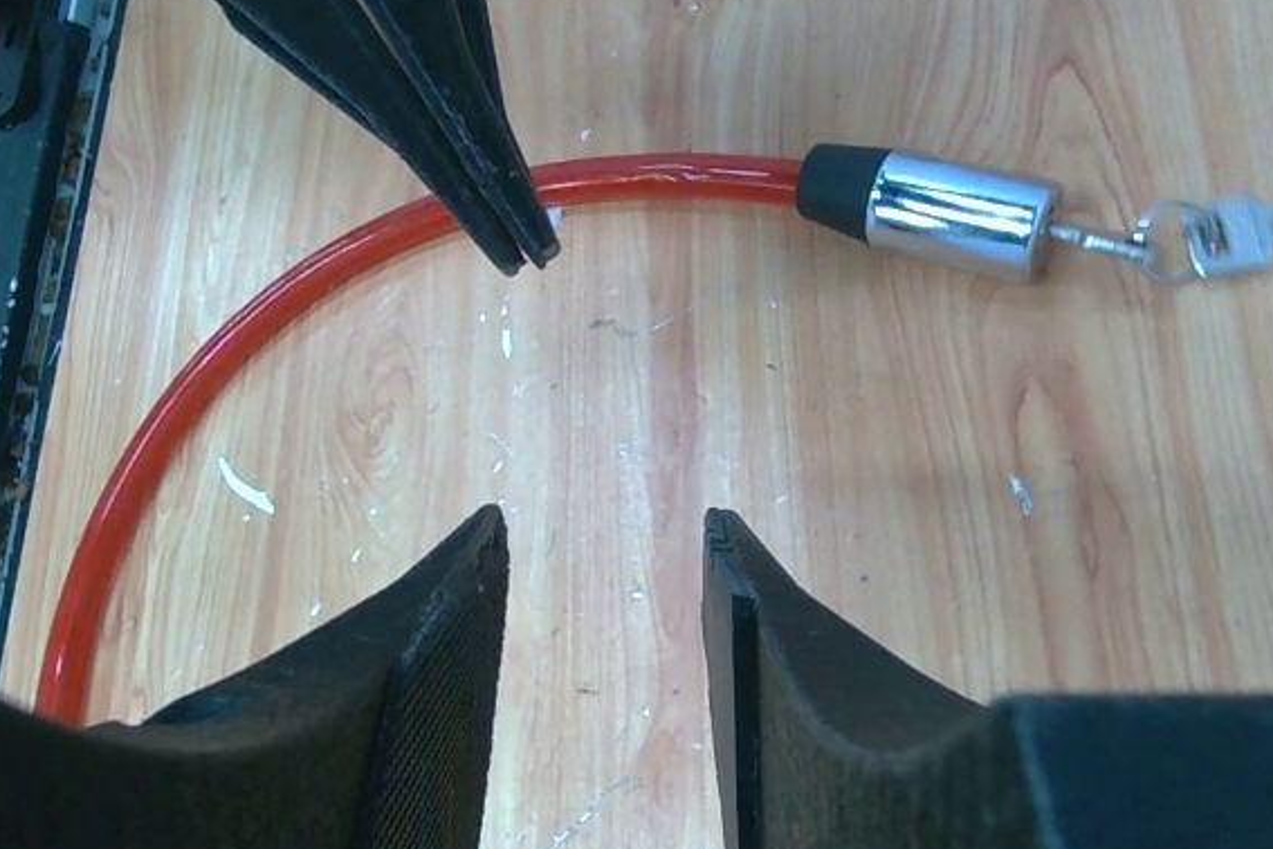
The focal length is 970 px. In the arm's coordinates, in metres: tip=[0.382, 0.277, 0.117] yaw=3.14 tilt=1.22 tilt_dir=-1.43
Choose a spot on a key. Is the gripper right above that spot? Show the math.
Key: at (1240, 230)
Where the gripper would land: (777, 612)
Gap right in the picture ≈ 0.113 m
Gap up in the picture ≈ 0.079 m
Picture right, in the arm's axes = (cos(yaw), sin(yaw)) = (cos(3.14), sin(3.14)) = (-1.000, 0.002)
Picture up, in the arm's axes = (-sin(yaw), cos(yaw)) = (-0.002, -1.000)
Move = gap right × picture right + gap up × picture up = 0.113 × (-1.000, 0.002) + 0.079 × (-0.002, -1.000) = (-0.113, -0.079) m
Target = tip + move = (0.382, 0.277) + (-0.113, -0.079) = (0.269, 0.198) m
Length of the move = √((-0.113)² + (-0.079)²) = 0.138 m
Lined up (within 0.02 m)? 0.138 ≥ 0.02, so no
